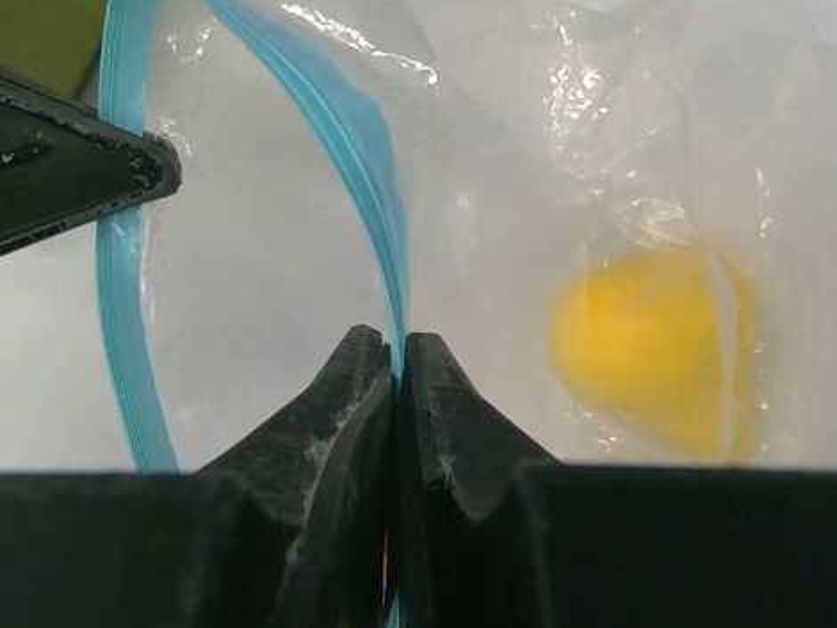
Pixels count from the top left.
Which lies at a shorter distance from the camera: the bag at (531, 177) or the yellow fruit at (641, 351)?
The nearer one is the yellow fruit.
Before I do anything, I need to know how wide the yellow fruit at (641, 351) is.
Around 7.9 centimeters across.
